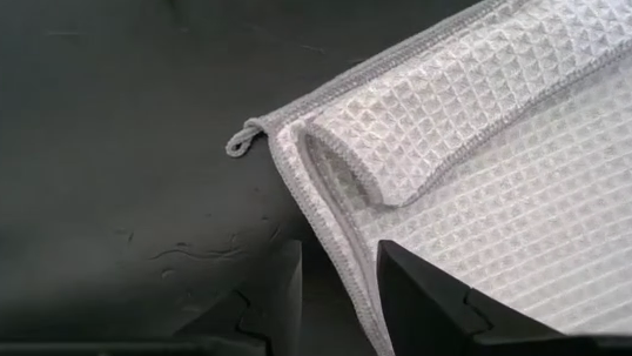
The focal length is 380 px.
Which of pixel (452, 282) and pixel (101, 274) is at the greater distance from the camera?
pixel (101, 274)
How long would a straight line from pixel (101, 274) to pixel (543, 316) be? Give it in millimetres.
215
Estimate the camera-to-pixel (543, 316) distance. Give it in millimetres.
175
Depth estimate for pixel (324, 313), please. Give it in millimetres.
185
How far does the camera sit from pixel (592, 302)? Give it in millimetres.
176
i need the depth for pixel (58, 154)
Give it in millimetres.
194
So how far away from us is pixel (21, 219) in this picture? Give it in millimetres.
190
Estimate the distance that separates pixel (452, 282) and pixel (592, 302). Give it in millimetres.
145
